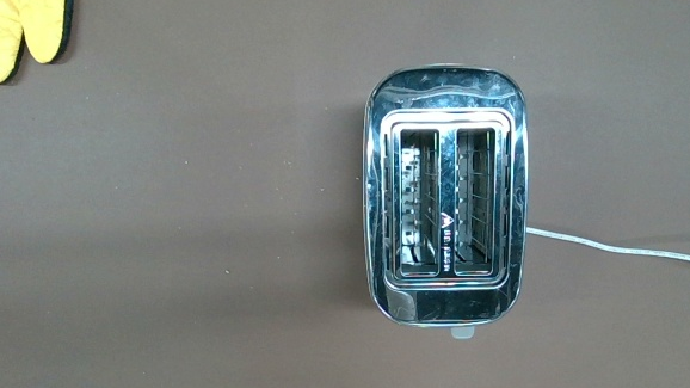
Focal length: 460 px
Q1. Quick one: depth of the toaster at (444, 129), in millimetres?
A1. Maybe 419 millimetres.

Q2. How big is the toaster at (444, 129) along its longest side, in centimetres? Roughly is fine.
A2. It measures roughly 24 centimetres.

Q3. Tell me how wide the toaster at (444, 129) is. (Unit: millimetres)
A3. I'd put it at 152 millimetres.

